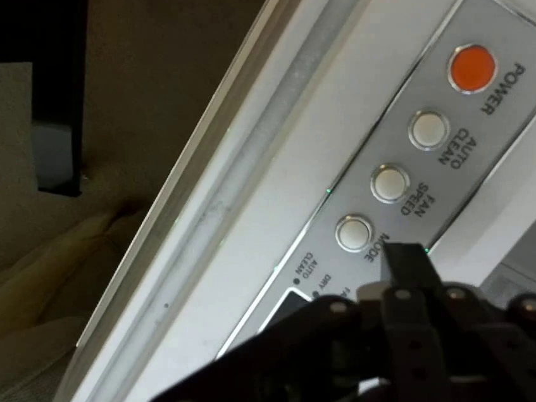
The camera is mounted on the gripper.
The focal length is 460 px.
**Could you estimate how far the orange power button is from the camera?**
Roughly 16.9 cm.

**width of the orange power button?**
Roughly 1.8 cm.

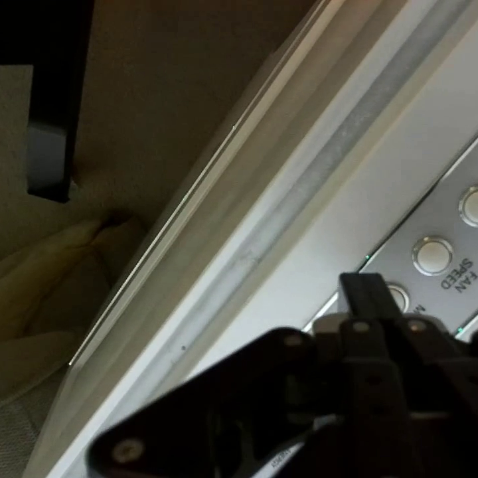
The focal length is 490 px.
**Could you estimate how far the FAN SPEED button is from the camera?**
Roughly 18.9 cm.

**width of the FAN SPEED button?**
Roughly 1.5 cm.

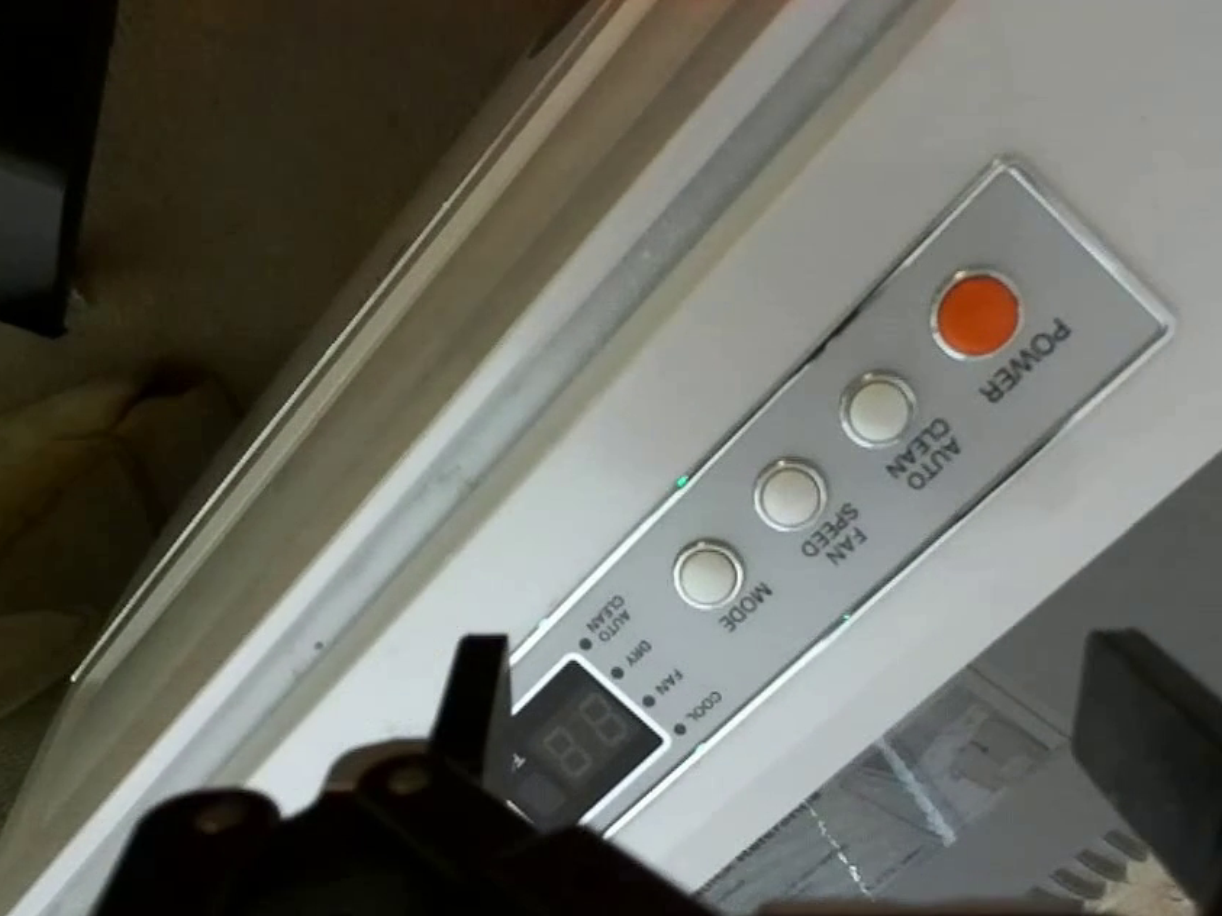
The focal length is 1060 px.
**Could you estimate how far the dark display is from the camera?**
Roughly 25.3 cm.

